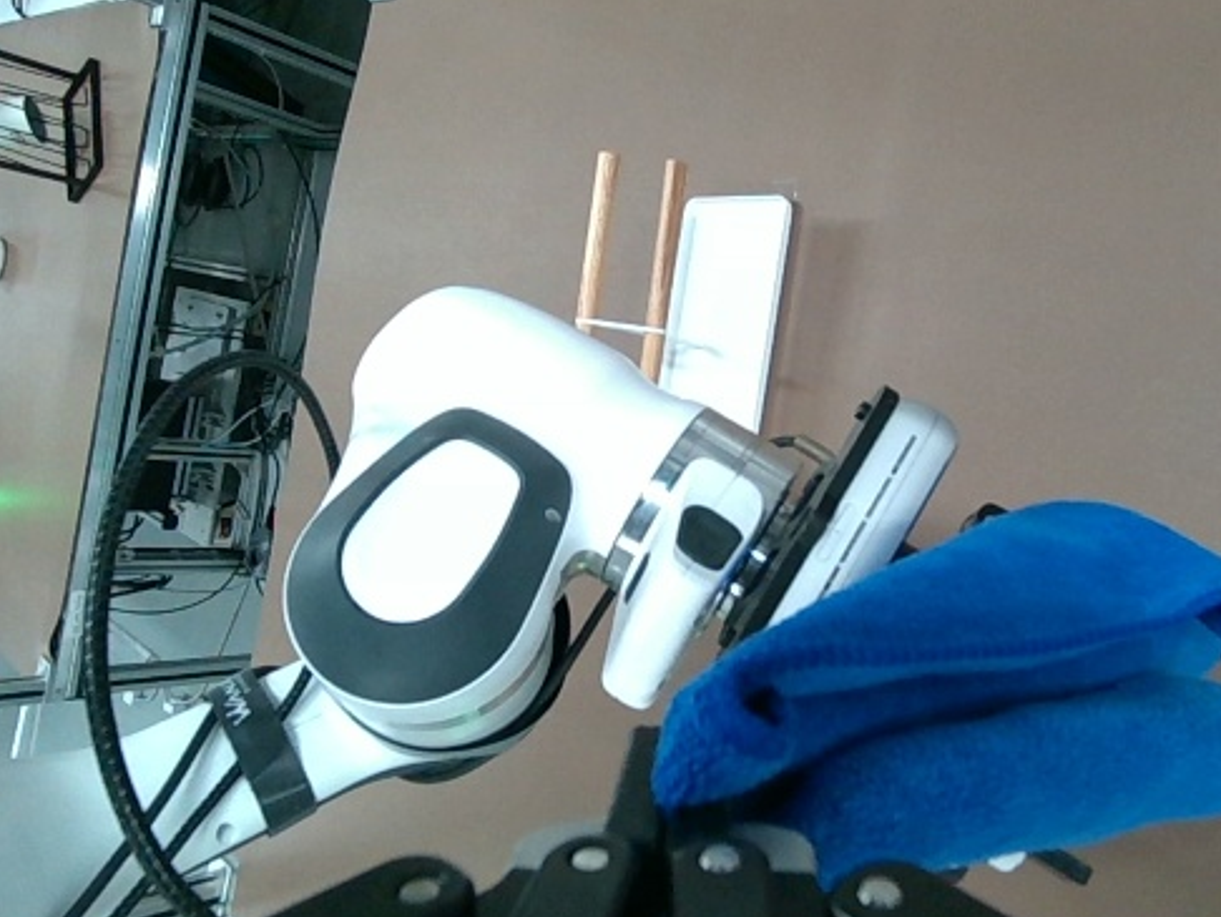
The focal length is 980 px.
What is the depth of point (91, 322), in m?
1.664
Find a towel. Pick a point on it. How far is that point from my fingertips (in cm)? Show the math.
Where the fingertips would meet: at (686, 787), depth: about 16.4 cm
Towel: at (1003, 694), depth: about 16.3 cm
Ahead = object depth - fingertip depth = 16.3 - 16.4 = -0.1 cm
Right of the fingertips: about 5.3 cm
Down from the fingertips: about -1.6 cm
Total distance = sqrt(ahead^2 + right^2 + down^2) = sqrt((-0.1)^2 + 5.3^2 + (-1.6)^2) = 5.5 cm
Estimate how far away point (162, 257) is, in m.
1.645
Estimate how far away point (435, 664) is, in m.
0.329
